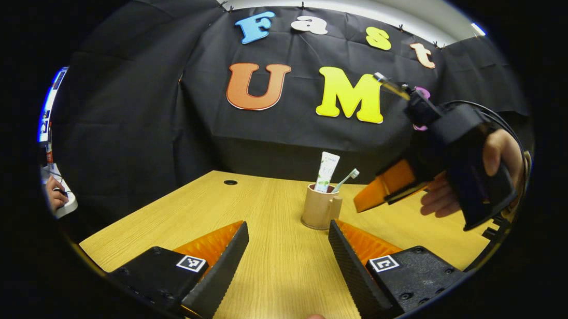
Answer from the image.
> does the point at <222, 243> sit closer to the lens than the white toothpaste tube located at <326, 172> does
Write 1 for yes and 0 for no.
1
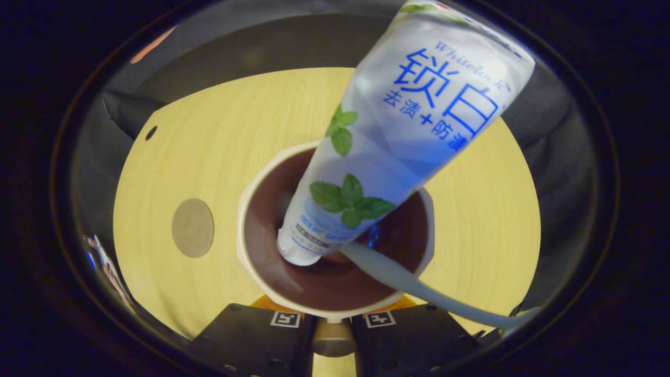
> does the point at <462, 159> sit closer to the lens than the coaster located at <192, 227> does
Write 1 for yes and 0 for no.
0
